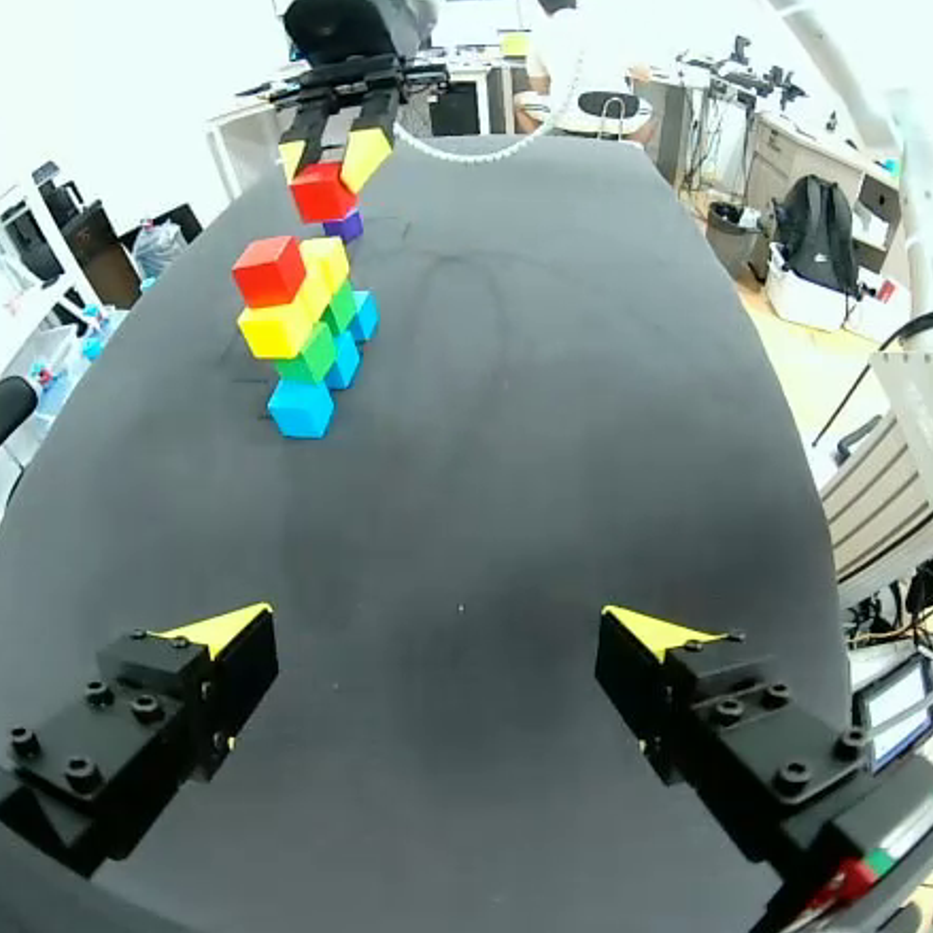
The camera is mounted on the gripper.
If you stood behind the camera looking the way it points, which hand would be on the side of the green cube at [313, 364]: left or right? Answer in JSON. -> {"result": "left"}
If I pad the canvas so the blue cube at [298, 406] ends up centred, which side needs the extra padding, right or left? Answer in JSON. -> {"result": "left"}
